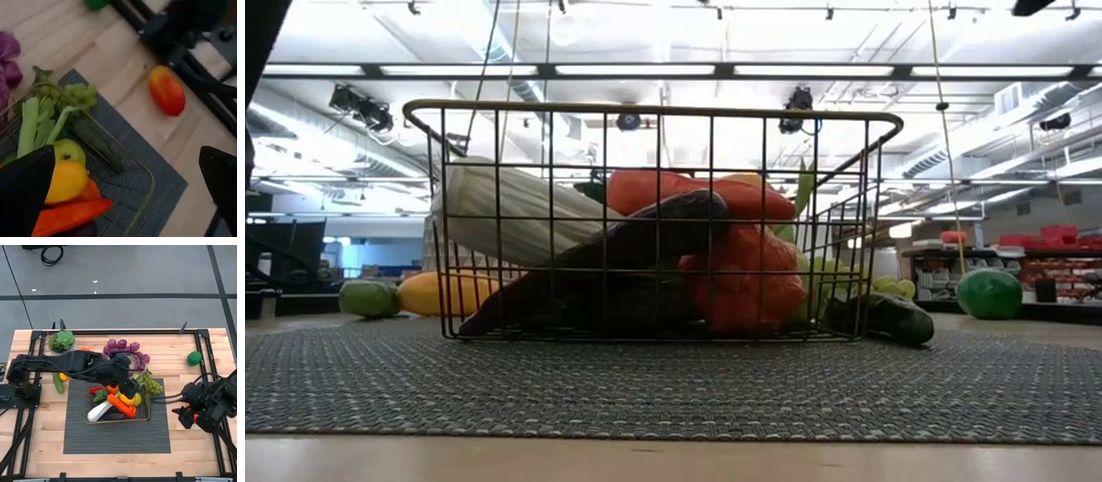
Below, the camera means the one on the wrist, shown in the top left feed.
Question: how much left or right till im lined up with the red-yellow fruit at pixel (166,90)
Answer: 10.9 centimetres to the right

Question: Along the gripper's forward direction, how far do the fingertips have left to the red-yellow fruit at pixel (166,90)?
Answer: about 36.4 centimetres

